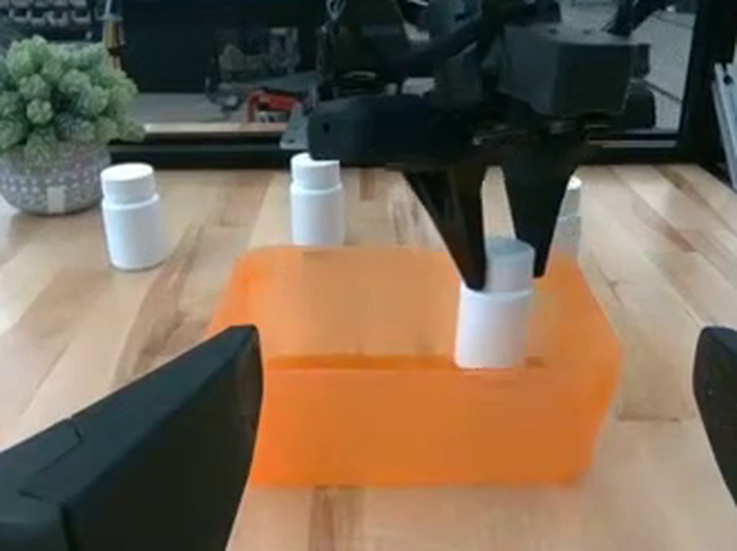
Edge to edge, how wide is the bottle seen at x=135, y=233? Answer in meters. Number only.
0.042
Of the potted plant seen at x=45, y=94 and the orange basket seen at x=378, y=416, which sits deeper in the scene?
potted plant
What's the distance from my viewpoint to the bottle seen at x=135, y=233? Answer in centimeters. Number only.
55.0
